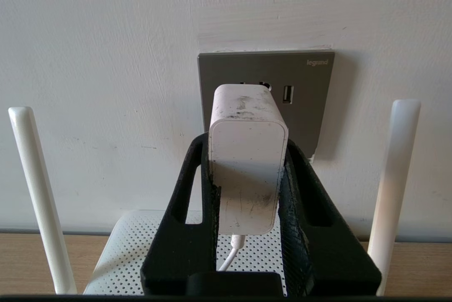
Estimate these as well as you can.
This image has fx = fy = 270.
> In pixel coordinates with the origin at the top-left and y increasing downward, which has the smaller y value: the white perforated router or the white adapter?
the white adapter
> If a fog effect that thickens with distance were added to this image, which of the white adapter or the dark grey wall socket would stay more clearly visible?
the white adapter
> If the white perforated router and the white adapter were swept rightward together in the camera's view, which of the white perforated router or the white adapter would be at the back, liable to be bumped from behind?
the white perforated router
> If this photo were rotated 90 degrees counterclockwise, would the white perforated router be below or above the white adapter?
below
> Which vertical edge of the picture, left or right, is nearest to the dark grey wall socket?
right
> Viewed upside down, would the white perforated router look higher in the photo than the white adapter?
yes
